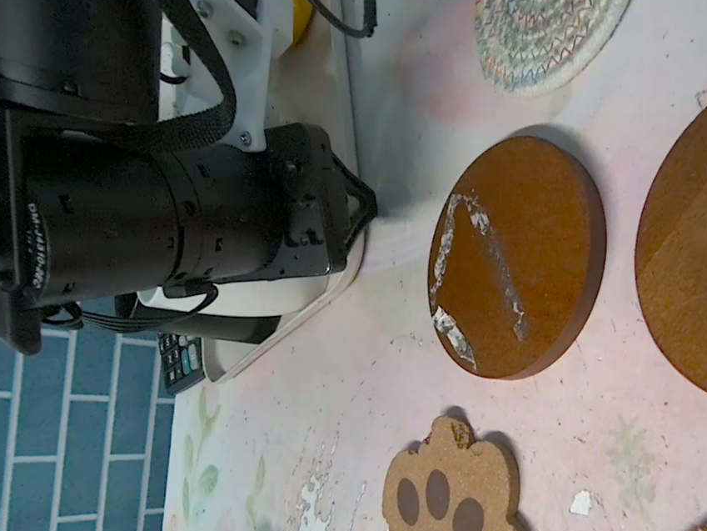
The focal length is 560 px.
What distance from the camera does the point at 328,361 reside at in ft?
1.37

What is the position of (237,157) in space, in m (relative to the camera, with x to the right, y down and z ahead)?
(-0.044, -0.040, 0.280)

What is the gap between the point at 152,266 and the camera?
247 mm

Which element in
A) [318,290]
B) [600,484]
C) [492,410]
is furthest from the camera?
[318,290]

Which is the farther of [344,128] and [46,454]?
[46,454]

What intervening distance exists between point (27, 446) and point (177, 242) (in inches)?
21.37

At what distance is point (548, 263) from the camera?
242mm

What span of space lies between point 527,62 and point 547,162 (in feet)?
0.19

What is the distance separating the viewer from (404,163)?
37.5 centimetres

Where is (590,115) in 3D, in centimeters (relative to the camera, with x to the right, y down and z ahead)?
(10.7, -6.4, 25.1)

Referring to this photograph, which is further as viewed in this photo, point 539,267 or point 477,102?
point 477,102

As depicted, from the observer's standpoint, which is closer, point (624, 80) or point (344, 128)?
point (624, 80)

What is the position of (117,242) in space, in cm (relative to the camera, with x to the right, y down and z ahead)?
(-7.6, -0.4, 23.2)

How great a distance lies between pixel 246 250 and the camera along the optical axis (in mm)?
278

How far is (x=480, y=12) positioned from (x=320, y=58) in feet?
0.60

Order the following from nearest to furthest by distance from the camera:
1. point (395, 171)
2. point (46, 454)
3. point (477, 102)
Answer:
1. point (477, 102)
2. point (395, 171)
3. point (46, 454)

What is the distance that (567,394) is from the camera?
23.2 cm

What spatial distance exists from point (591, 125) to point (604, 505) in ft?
0.52

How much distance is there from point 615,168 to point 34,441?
665 millimetres

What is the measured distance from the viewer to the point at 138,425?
0.74m

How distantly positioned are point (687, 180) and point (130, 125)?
0.20m

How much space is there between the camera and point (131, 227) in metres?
0.23

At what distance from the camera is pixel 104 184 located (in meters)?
0.23
